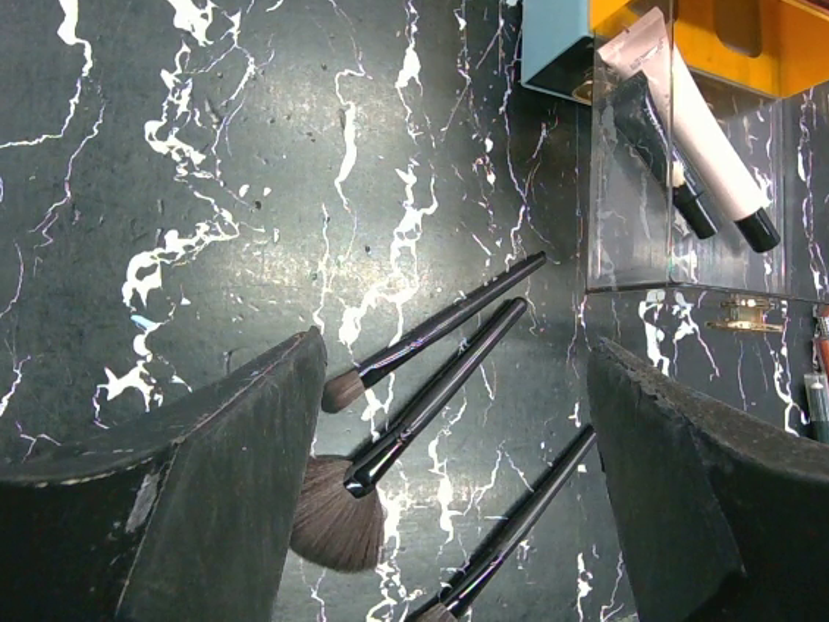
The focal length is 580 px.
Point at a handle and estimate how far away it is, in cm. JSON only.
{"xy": [367, 468], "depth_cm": 30.3}
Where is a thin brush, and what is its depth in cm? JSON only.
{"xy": [344, 388], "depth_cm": 30.5}
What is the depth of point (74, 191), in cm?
27.0
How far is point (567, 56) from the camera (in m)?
0.341
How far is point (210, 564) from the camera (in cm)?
8.4
